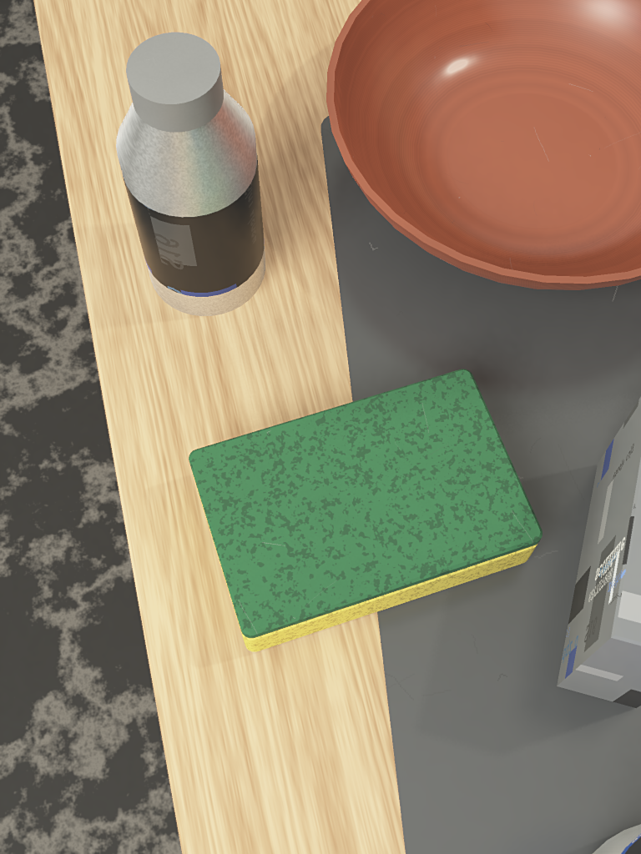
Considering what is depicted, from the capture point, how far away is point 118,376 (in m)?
0.41

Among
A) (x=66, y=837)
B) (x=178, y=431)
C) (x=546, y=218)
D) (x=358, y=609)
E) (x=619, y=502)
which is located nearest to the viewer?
(x=619, y=502)

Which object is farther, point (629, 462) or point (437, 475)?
point (437, 475)

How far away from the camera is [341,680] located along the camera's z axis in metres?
0.36

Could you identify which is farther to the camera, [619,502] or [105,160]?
[105,160]

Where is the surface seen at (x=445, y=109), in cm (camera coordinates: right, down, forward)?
(5.5, -14.1, 46.2)

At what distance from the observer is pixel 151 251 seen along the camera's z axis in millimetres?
393

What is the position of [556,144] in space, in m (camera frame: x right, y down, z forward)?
(0.103, -0.124, 0.454)

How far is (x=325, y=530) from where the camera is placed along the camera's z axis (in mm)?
356

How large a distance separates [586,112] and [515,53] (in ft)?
0.14

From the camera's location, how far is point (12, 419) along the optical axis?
1410 mm

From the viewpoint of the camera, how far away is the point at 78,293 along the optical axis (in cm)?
149.3

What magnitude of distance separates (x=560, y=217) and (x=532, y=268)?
0.04m

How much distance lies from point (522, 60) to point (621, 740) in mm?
297

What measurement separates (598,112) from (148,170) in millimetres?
221

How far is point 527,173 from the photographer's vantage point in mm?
448

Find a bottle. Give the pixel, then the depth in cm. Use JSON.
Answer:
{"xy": [191, 177], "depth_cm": 34.7}

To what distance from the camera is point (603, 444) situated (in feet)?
1.31
